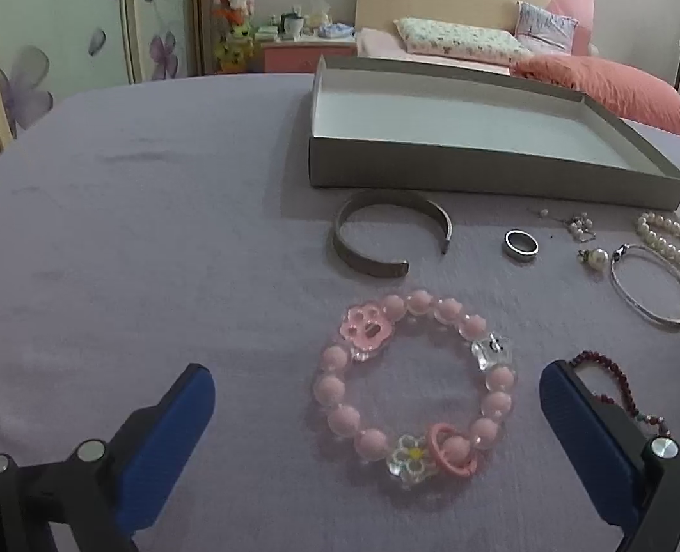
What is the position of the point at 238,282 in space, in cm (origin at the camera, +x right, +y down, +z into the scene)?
(-4.9, 0.3, 18.8)

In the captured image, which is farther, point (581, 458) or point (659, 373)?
point (659, 373)

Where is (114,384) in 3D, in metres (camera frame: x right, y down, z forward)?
(-0.097, 0.047, 0.144)

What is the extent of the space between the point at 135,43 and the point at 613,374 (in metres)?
1.616

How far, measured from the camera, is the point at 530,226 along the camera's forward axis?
0.751 ft

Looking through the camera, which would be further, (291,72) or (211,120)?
(291,72)

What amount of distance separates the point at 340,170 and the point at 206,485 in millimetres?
188

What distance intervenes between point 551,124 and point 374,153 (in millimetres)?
265

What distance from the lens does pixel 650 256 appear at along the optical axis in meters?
0.214

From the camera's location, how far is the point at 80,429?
0.127 m

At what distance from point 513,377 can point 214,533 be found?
0.437ft

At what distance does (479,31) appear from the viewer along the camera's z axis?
5.594 feet

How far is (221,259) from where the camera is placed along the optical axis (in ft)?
0.651

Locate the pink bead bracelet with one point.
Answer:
[413,391]

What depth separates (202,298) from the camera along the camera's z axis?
180 mm

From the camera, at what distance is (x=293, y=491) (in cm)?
12.1

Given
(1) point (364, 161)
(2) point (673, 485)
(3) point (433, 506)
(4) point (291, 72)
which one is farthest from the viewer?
(4) point (291, 72)

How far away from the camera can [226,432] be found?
5.31 inches
